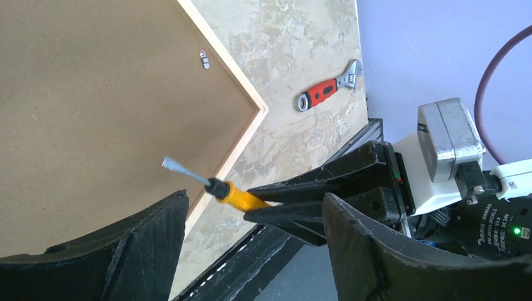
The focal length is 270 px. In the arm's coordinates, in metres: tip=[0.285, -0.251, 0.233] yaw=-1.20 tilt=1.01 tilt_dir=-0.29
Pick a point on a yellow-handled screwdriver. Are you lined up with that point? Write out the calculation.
Yellow-handled screwdriver: pixel (229, 195)
Going straight down, the gripper lands at: (128, 159)
Offset right in the image ≈ 0.028 m
Offset up in the image ≈ -0.016 m
Image right, in the arm's axes = (cos(yaw), sin(yaw)) = (cos(-1.20), sin(-1.20)) = (0.362, -0.932)
Image up, in the arm's axes = (-sin(yaw), cos(yaw)) = (0.932, 0.362)
Move = offset right · image right + offset up · image up = 0.028 · (0.362, -0.932) + (-0.016) · (0.932, 0.362) = (-0.005, -0.032) m
Target = tip + move = (0.285, -0.251) + (-0.005, -0.032) = (0.280, -0.283) m
Distance to move = √((-0.005)² + (-0.032)²) = 0.032 m
Lined up (within 0.02 m)? 0.032 ≥ 0.02, so no
